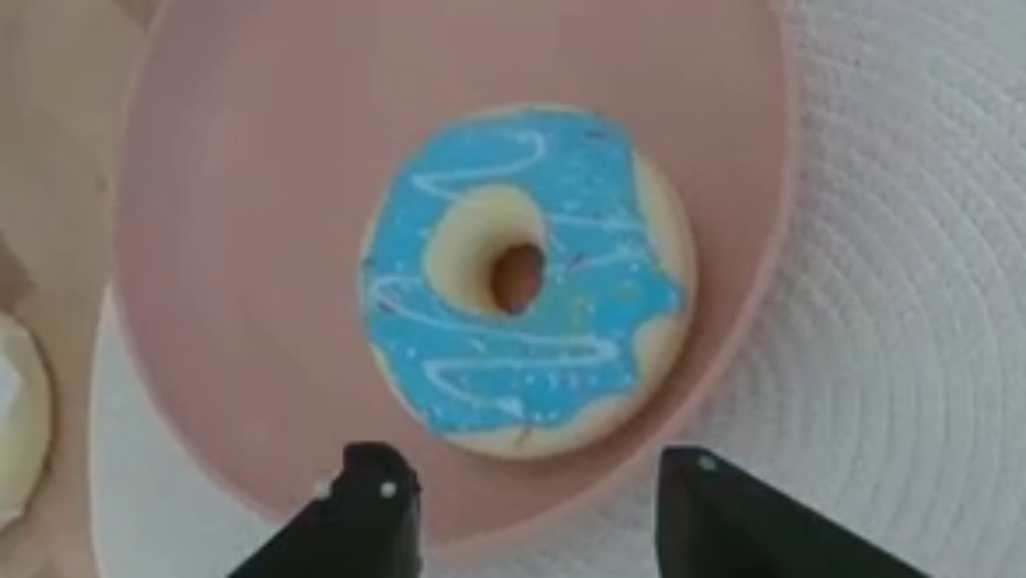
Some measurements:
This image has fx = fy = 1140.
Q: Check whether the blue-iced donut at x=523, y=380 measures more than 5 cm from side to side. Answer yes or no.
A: yes
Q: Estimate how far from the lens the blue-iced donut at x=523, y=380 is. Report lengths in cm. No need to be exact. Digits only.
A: 25
